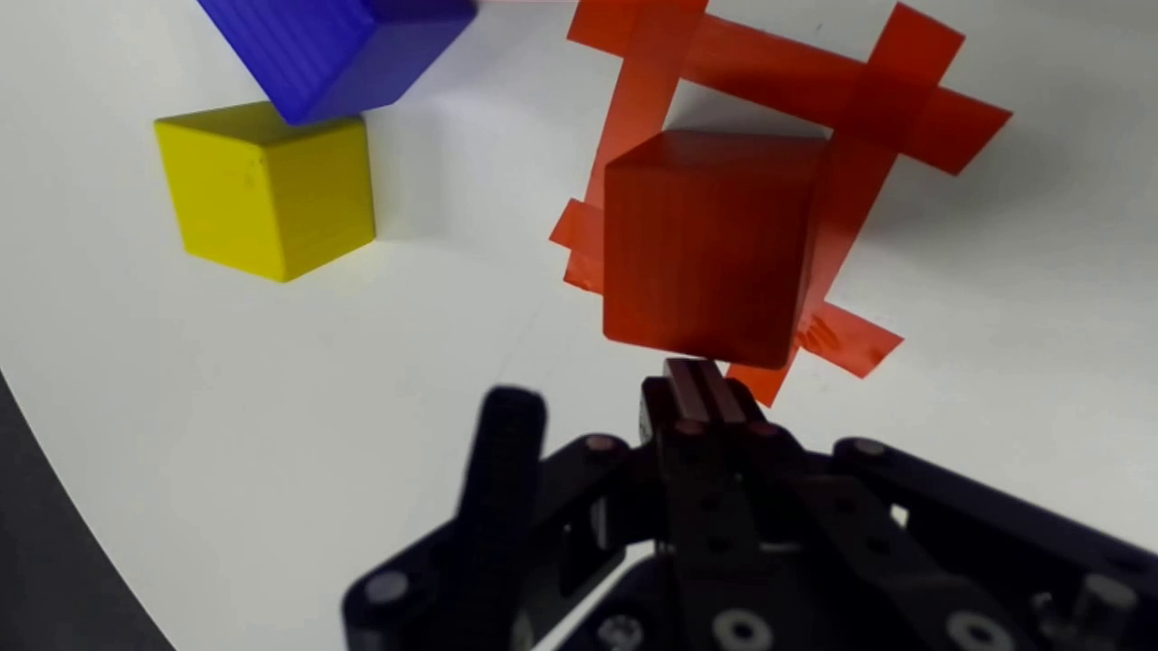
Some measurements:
Q1. To pass between the red block near x=706, y=191 and the yellow cube near x=267, y=177 without going around either, which side of the red block near x=706, y=191 should the fingers skim past, right or left?
A1. left

Q2. If the arm must approach the blue cube near x=336, y=55 from the side without crossing over the red block near x=706, y=191 in the image, should it come from the right or left?
A2. left

